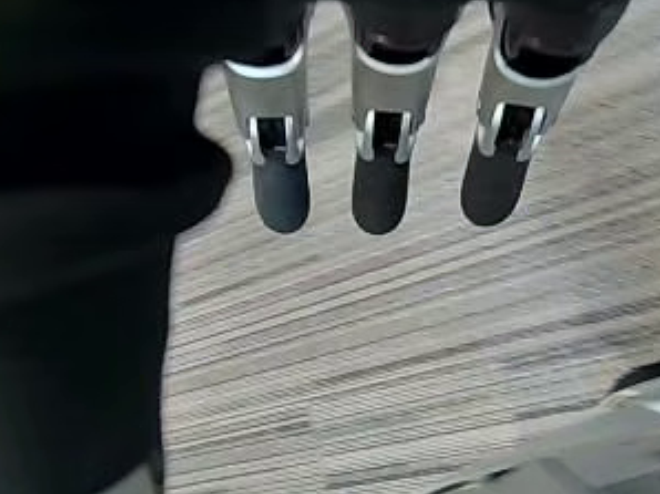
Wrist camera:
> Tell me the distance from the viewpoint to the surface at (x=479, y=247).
That's 59.4cm.
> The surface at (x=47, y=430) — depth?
Around 5.7cm.
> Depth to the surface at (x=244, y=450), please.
Around 70.5cm.
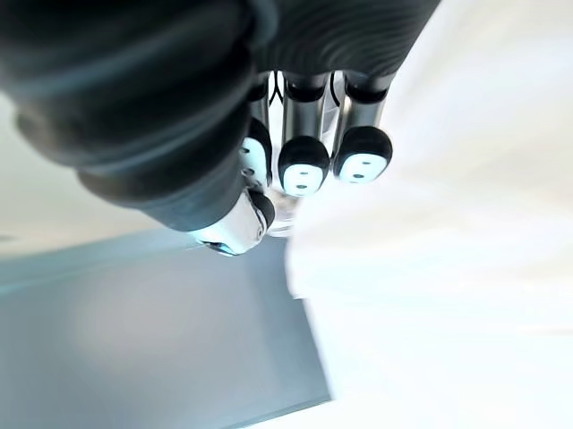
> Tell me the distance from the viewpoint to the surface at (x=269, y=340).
That's 99.9cm.
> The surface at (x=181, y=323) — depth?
Around 100.2cm.
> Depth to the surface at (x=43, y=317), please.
Around 98.4cm.
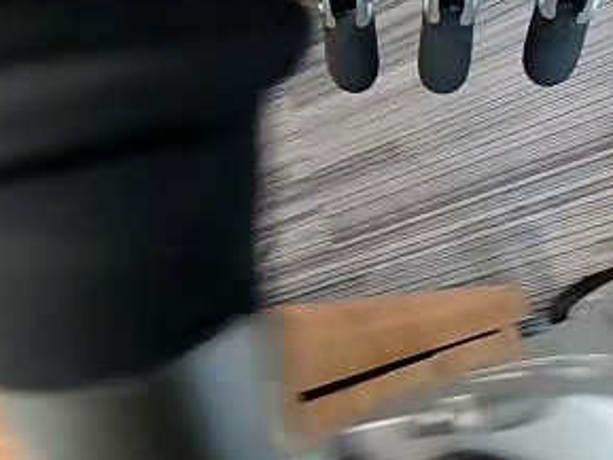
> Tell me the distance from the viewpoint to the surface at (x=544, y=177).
That's 61.2cm.
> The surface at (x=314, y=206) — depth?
Around 74.9cm.
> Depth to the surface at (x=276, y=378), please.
Around 8.4cm.
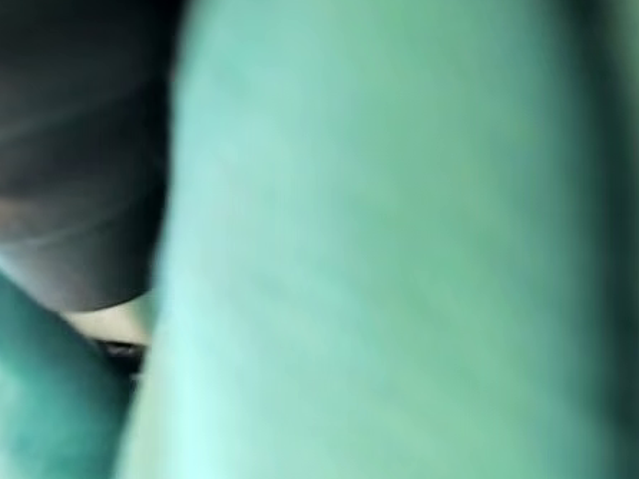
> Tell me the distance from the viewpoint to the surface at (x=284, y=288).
That's 6.1cm.
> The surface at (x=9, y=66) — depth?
Around 6.6cm.
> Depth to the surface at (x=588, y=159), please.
Around 4.8cm.
